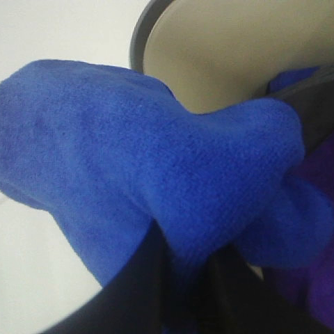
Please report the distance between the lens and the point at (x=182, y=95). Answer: ~29.1 cm
